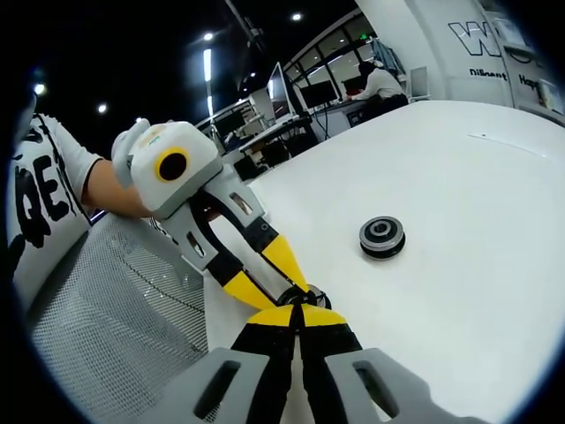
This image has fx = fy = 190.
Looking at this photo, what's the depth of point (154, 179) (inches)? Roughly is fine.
about 4 in
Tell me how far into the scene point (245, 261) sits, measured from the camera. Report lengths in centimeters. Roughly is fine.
about 24 cm
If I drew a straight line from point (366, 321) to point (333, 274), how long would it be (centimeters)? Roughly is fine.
about 6 cm
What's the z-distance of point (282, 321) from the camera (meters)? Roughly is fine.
about 0.08 m
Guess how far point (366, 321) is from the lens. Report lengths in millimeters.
about 111 mm
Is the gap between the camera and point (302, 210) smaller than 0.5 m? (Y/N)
Y
